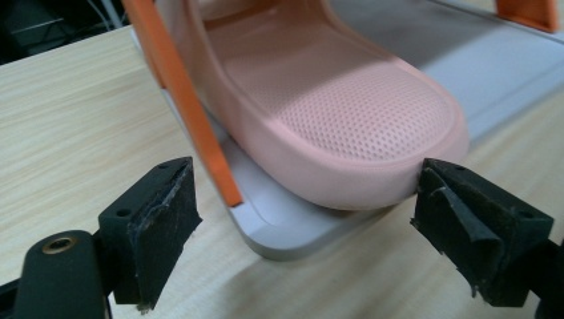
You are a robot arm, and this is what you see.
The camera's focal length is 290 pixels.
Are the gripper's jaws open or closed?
Open

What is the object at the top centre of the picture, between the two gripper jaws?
It is a pink slipper with a textured footbed.

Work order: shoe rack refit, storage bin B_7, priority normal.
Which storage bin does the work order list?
Storage bin B_7

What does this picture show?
A pink slipper rests on a grey base with orange uprights on a light wood-look surface, with a black gripper in front of it.

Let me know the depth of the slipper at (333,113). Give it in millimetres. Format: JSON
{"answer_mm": 116}

